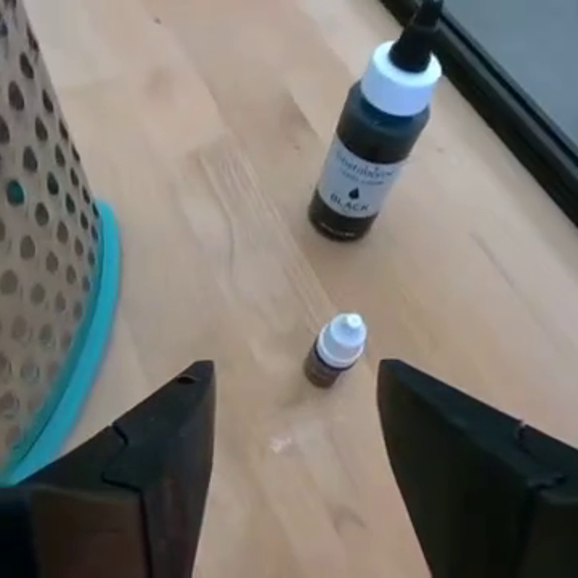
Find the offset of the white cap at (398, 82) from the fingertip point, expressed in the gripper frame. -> To get to the white cap at (398, 82): 45 mm to the right, 61 mm up and 110 mm forward.
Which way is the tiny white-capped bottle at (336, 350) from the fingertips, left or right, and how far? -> Probably 24 mm to the right.
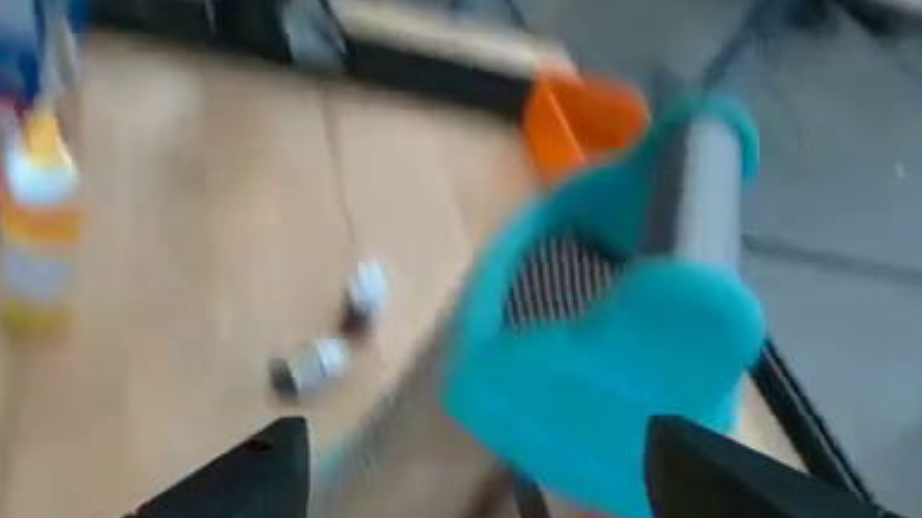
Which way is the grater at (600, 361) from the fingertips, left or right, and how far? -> Probably 34 mm to the right.
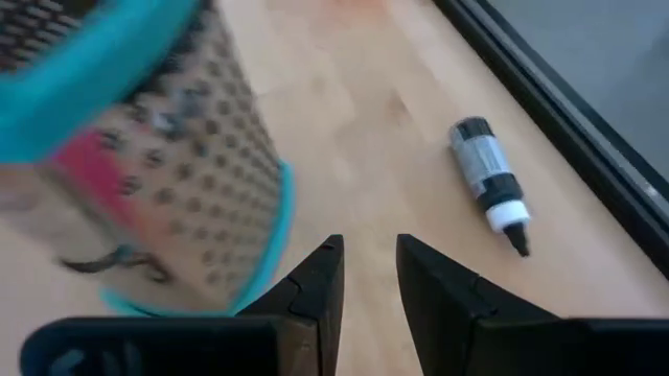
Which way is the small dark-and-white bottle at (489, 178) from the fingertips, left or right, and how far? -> Probably 107 mm to the right.
